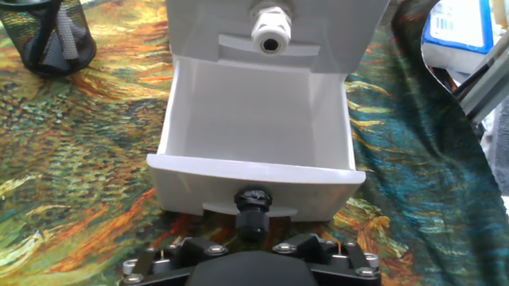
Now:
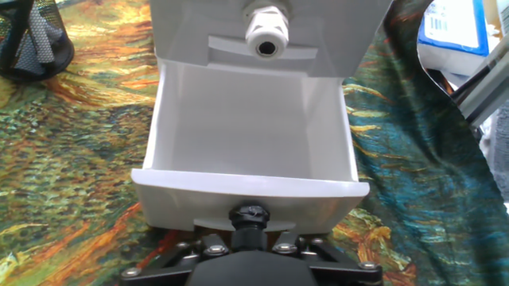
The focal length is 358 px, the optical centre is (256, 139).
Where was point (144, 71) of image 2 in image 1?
[160, 67]
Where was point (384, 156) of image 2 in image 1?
[387, 150]
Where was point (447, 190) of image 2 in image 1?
[447, 183]
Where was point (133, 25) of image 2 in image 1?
[151, 24]
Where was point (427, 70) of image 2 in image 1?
[431, 68]
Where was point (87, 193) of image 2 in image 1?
[107, 179]
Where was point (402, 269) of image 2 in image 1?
[399, 257]
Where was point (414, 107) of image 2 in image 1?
[418, 104]
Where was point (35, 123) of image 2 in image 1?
[60, 114]
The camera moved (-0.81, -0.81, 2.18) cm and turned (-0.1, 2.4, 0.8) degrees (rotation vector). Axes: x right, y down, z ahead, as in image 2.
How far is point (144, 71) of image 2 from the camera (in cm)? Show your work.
In image 1: (160, 67)
Lens distortion: small
With the camera's turn undone = (160, 67) rotated by (0.1, -2.4, -0.8) degrees = (143, 67)
Shift in y = 67 - 71 = -4 px, too small to triangulate
Depth: about 41.0 cm
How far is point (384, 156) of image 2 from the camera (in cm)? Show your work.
In image 1: (387, 150)
Lens distortion: small
With the camera's turn undone = (387, 150) rotated by (0.1, -2.4, -0.8) degrees = (370, 148)
Shift in x = 370 - 384 = -14 px
Pixels from centre = 370 - 256 = 114 px
Depth = (focal length * move right - pixels from centre * move ahead) / shift = (358 * (-0.81) - 114 * 2.18) / (-14) = (-289.98 - 248.52) / (-14) = -538.5 / (-14) = 38.5 cm
